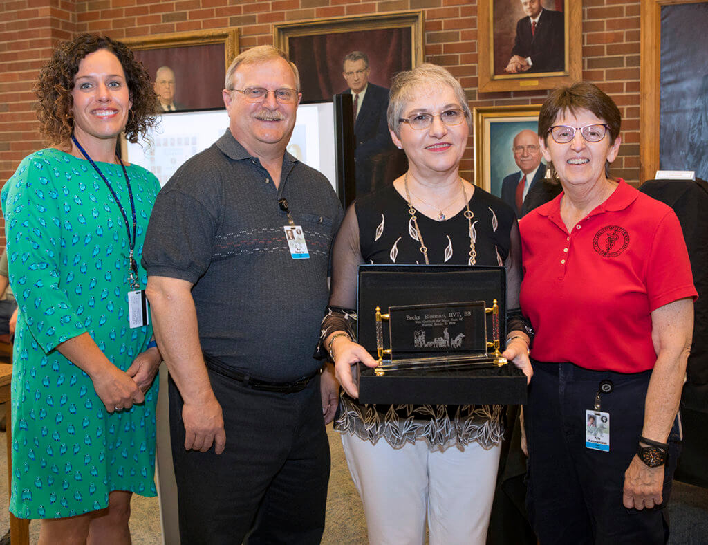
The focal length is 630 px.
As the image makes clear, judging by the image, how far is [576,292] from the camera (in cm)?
172

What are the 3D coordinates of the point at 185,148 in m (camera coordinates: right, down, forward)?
(-1.01, -0.75, 3.81)

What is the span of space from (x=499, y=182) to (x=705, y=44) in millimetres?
1606

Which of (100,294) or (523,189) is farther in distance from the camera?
(523,189)

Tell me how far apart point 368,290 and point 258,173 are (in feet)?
1.91

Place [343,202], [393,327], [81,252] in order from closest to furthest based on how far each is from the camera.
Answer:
[393,327] → [81,252] → [343,202]

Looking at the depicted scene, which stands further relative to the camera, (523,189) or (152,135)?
(523,189)

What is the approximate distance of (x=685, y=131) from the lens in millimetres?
4340

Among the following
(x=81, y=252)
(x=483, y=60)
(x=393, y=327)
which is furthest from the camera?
(x=483, y=60)

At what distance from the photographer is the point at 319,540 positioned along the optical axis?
2.13 m

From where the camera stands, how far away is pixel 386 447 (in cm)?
164

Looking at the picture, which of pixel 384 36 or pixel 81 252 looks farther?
pixel 384 36

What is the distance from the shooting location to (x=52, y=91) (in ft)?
6.30

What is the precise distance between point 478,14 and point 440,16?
0.32 metres

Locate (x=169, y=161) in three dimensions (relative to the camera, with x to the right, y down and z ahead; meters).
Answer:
(-1.13, -0.68, 3.87)

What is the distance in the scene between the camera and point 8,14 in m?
5.47

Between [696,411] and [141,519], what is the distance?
2.63m

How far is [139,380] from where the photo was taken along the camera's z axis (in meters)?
1.91

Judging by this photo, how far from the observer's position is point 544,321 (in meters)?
1.79

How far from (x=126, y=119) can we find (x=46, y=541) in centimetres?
130

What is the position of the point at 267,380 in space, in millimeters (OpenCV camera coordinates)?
(-249, 313, 1837)

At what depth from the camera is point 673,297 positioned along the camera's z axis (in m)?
1.61

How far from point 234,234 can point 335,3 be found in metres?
3.76
